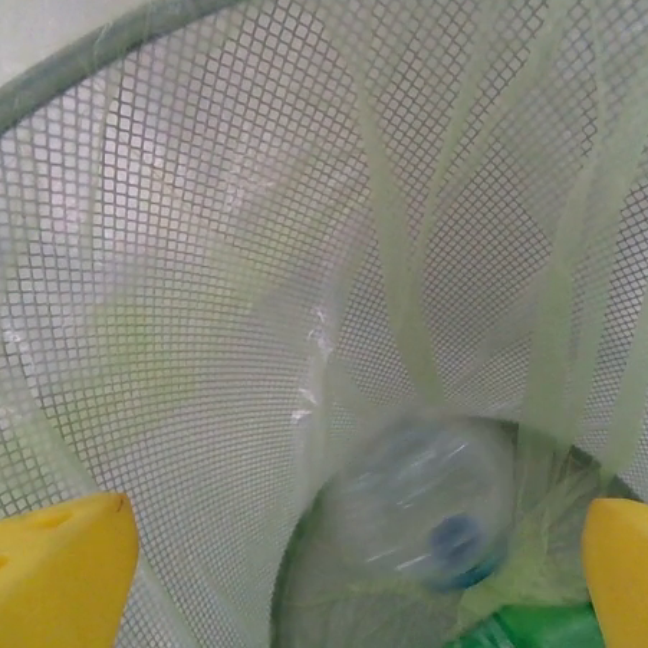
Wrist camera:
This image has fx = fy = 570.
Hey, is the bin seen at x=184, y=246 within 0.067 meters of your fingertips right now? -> No.
